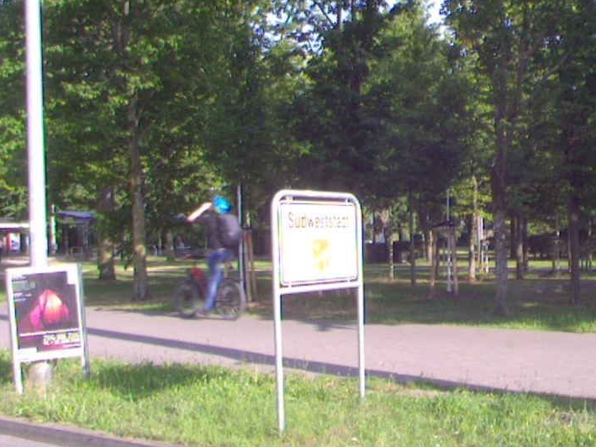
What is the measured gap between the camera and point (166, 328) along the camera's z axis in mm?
12865

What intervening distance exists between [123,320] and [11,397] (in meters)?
5.81

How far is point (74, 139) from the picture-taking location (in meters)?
18.2

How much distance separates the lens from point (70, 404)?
7801 millimetres

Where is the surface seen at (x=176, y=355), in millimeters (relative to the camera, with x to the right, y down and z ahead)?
(-1377, 1511, 10122)

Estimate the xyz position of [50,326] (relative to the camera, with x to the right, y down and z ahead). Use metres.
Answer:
(-2.41, 1.00, 8.81)

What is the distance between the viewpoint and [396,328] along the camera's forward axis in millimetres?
11532

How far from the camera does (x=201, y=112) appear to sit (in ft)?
60.3

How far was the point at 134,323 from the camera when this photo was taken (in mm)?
13950

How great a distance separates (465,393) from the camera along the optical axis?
6661 millimetres

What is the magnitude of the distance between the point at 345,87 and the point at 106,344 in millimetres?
6071

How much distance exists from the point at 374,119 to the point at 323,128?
87 centimetres

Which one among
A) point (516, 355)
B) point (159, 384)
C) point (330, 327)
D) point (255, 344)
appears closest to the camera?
point (159, 384)

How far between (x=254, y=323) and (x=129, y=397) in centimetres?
505

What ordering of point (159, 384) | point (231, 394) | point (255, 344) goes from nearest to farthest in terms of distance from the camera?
1. point (231, 394)
2. point (159, 384)
3. point (255, 344)

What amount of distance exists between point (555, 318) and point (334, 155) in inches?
187

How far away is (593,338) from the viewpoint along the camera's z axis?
31.7ft

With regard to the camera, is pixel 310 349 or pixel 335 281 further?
pixel 310 349

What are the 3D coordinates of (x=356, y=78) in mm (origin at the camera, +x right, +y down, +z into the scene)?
(1066, -2508, 15009)

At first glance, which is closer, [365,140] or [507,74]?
[507,74]

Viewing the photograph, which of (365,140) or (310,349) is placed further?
(365,140)

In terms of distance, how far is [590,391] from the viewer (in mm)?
6782

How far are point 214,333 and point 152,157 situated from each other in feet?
27.5
